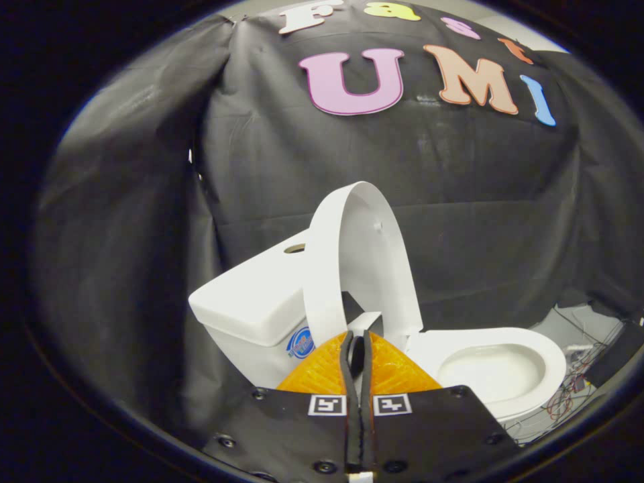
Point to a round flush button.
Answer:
(294,247)

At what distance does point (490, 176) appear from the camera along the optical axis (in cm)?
51.3

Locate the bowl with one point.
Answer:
(498, 372)

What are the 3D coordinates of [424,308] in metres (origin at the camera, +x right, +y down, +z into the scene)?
(0.338, 0.258, 0.645)

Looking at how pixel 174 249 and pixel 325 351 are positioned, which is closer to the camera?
pixel 325 351

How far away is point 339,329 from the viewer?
13.1cm

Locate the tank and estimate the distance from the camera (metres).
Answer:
(250,304), 0.171 metres

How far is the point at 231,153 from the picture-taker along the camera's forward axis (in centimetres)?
55.3

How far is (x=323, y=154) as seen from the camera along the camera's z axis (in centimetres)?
56.0

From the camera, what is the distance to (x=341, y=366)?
9.3cm

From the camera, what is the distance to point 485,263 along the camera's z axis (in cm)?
59.1

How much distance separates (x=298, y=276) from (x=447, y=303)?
25.25 inches

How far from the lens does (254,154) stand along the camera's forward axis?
0.561 m

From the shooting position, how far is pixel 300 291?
0.624ft

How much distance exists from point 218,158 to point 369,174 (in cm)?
44.2

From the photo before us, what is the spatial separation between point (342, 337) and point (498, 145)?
2.517 feet

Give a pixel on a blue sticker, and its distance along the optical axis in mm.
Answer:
(300,342), 186 mm

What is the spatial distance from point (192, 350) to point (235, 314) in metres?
0.347

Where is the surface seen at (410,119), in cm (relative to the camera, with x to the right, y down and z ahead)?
(22.8, -40.3, 49.6)

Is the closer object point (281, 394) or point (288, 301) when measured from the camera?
point (281, 394)

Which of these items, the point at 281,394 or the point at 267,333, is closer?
the point at 281,394
